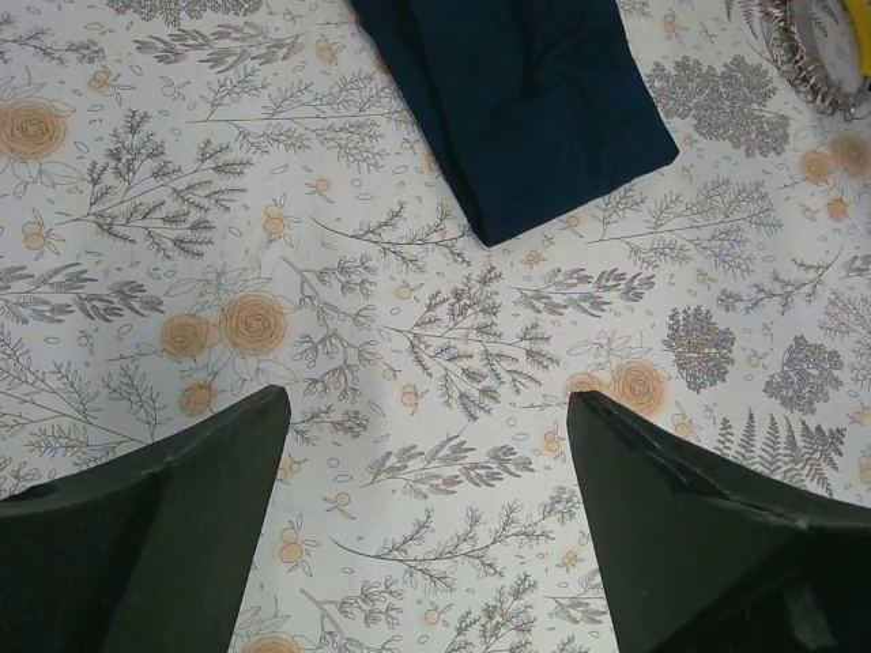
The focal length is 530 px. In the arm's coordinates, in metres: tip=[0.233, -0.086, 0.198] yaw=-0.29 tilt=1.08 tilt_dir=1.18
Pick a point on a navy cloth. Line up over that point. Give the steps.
Navy cloth: at (531, 102)
Going straight down, the gripper lands at: (374, 420)
Error right in the picture ~ 0.094 m
Error up in the picture ~ 0.203 m
Picture right, in the arm's axes = (cos(yaw), sin(yaw)) = (cos(-0.29), sin(-0.29)) = (0.958, -0.286)
Picture up, in the arm's axes = (-sin(yaw), cos(yaw)) = (0.286, 0.958)
Move = error right * picture right + error up * picture up = 0.094 * (0.958, -0.286) + 0.203 * (0.286, 0.958) = (0.148, 0.168) m
Target = tip + move = (0.233, -0.086) + (0.148, 0.168) = (0.381, 0.082) m
Length of the move = sqrt(0.148**2 + 0.168**2) = 0.224 m
Lined up before moving (within 0.02 m)? 0.224 >= 0.02, so no
